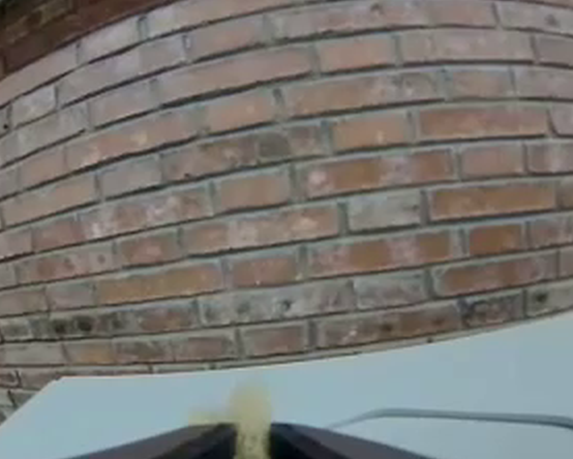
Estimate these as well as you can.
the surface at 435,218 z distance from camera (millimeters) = 449
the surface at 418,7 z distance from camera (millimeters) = 415
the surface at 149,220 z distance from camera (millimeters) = 458
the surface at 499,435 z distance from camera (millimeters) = 194
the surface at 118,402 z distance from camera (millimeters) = 305
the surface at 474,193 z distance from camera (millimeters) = 443
